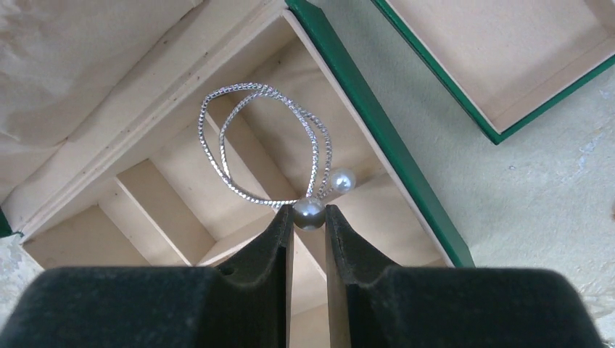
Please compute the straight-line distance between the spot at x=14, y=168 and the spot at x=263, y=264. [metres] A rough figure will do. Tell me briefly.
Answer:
I get 0.15m.
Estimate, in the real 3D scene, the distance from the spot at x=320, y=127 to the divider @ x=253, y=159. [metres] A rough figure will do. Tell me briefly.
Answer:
It comes to 0.04m.
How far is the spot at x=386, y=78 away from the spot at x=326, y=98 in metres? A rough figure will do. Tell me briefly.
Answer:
I'd say 0.03m.
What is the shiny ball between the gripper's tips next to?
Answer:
A silvery cord and another shiny ball
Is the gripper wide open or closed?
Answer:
Nearly closed, around a shiny ball
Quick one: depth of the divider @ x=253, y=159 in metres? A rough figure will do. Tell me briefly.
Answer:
Its depth is about 0.18m.
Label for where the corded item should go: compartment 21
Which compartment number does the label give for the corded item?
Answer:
Compartment 21
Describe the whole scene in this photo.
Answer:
A dark gripper is above a green box with a cream interior split into compartments. A loop of silvery cord with shiny, pearl-like balls is at the gripper's tips and over the compartments. Another green-edged piece with a pale inside lies on the grey surface nearby, and crumpled pale material fills the upper left.
